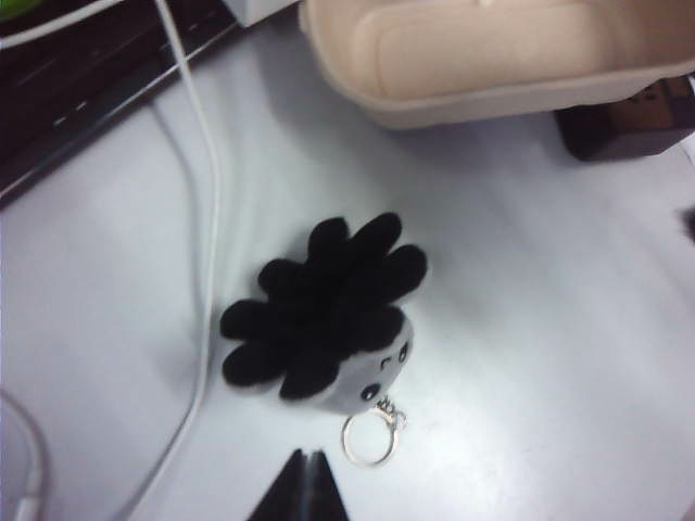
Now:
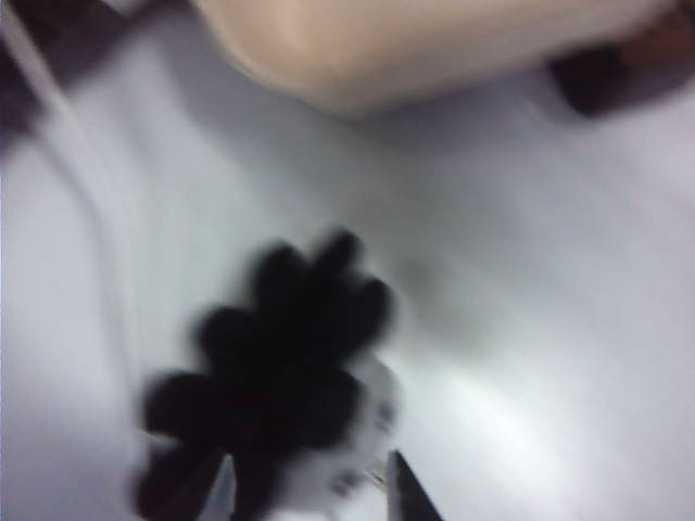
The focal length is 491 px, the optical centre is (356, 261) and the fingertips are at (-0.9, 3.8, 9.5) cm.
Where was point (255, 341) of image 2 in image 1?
[313, 284]
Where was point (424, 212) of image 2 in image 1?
[446, 214]
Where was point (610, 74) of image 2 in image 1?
[601, 128]
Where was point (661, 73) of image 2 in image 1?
[640, 134]
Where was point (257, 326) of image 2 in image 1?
[316, 274]
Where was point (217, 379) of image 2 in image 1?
[279, 306]
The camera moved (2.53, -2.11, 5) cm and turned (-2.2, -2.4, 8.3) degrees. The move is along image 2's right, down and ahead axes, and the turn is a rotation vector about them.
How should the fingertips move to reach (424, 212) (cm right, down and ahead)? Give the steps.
Same point in image 1: (446, 214)
Lens distortion: small
With the camera's turn undone = (446, 214) rotated by (2.2, 2.4, -8.3) degrees = (459, 180)
Parallax in x = 459 - 424 = 35 px
Pixels from centre = 459 - 356 = 103 px
Depth = (focal length * move right - pixels from centre * move ahead) / parallax = (491 * 2.53 - 103 * 5) / 35 = (1242.23 - 515) / 35 = 727.23 / 35 = 20.8 cm
Right of the camera = (x - centre x) * depth / focal length = (424 - 356) * 20.8 / 491 = 2.9 cm
Down from the camera = (y - centre y) * depth / focal length = (212 - 261) * 20.8 / 491 = -2.1 cm
From the fingertips = (right, down, depth) - fingertips = (2.9, -2.1, 20.8) - (-0.9, 3.8, 9.5) = (3.8, -5.9, 11.3) cm
Between the fingers? no
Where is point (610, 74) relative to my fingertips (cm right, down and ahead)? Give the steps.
Same point in image 1: (601, 128)
Lens distortion: small
With the camera's turn undone = (601, 128) rotated by (2.2, 2.4, -8.3) degrees = (606, 68)
Parallax in y = 68 - 74 = -6 px, too small to triangulate
Depth by eye: about 20.6 cm
Right of the camera = (x - centre x) * depth / focal length = (610 - 356) * 20.6 / 491 = 10.7 cm
Down from the camera = (y - centre y) * depth / focal length = (74 - 261) * 20.6 / 491 = -7.8 cm
From the fingertips = (right, down, depth) - fingertips = (10.7, -7.8, 20.6) - (-0.9, 3.8, 9.5) = (11.6, -11.6, 11.1) cm
Between the fingers? no
